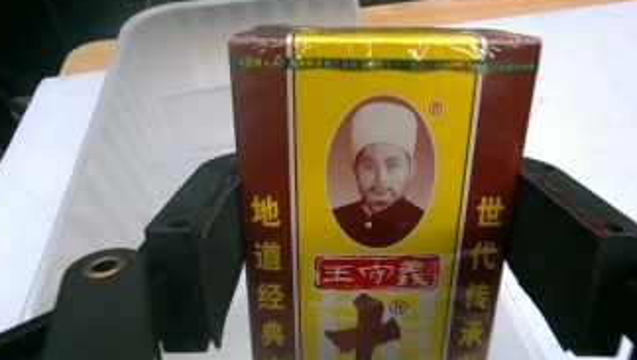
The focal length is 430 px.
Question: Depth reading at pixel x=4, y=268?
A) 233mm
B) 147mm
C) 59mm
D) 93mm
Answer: A

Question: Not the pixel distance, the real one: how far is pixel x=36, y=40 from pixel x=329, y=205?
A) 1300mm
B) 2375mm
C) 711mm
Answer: A

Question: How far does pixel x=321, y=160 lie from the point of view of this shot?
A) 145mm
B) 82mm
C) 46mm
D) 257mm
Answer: B

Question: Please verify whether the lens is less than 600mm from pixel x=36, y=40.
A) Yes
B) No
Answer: B

